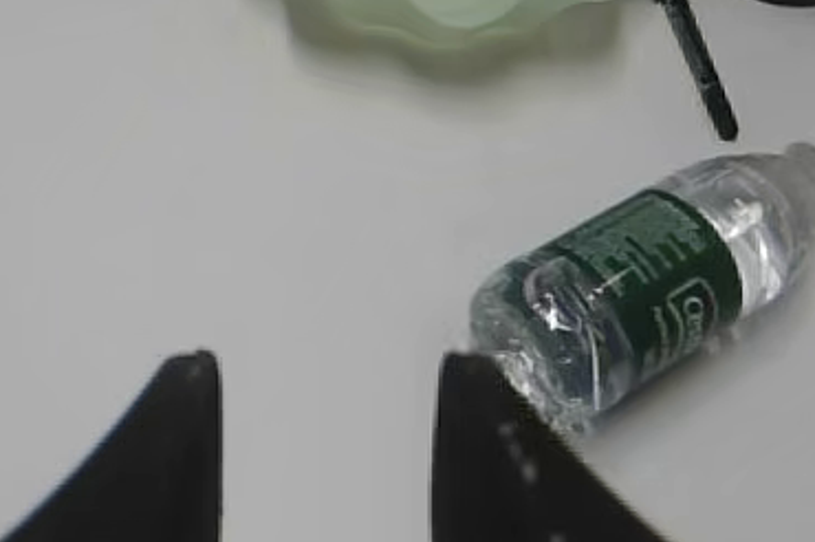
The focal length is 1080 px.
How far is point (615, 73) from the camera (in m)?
0.519
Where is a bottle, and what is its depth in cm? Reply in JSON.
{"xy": [582, 318], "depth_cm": 36.0}
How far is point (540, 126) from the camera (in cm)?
49.4
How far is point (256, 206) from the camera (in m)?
0.458
